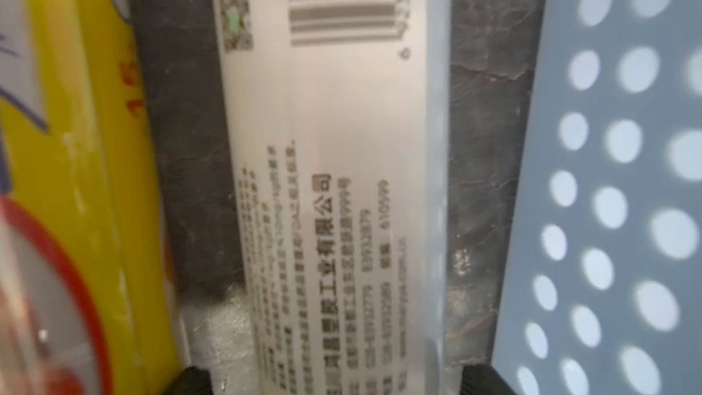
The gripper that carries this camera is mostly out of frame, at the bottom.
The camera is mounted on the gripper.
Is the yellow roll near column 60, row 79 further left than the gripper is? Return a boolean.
true
